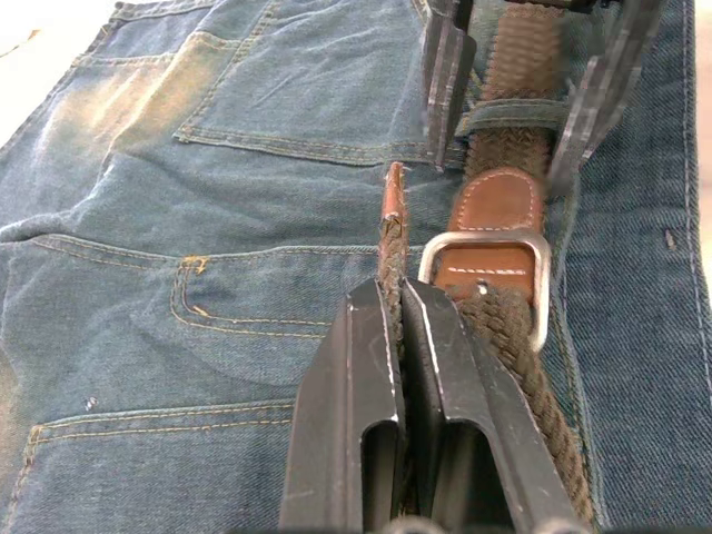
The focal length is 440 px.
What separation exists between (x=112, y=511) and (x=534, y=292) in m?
0.180

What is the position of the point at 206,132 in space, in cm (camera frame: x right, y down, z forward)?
(-9.3, -8.2, 27.4)

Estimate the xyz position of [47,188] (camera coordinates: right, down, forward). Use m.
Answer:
(-0.221, -0.054, 0.312)

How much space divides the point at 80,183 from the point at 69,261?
0.078 meters

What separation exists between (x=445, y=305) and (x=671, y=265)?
0.364 feet

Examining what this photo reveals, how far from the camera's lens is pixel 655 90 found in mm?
175

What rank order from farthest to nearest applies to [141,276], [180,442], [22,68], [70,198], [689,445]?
[22,68] > [70,198] > [141,276] > [180,442] > [689,445]

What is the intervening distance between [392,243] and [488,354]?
42 millimetres

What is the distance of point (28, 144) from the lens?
366 millimetres

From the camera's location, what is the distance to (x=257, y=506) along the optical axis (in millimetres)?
155

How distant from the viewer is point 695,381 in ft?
0.414

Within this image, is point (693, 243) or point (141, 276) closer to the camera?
point (693, 243)

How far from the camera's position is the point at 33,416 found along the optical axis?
214 millimetres

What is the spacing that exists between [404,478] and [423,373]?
0.054 feet

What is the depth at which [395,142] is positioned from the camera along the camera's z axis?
0.211 meters

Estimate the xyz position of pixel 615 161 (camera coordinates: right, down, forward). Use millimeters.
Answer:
(99, -39, 165)

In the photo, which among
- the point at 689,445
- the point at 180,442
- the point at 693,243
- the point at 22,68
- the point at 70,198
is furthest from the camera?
the point at 22,68

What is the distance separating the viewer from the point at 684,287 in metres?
0.139

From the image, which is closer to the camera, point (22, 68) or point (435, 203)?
point (435, 203)

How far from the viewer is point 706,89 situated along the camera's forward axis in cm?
17.1

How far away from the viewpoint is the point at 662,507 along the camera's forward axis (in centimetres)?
11.5

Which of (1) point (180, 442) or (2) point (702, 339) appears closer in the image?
(2) point (702, 339)

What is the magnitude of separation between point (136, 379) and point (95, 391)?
24 mm
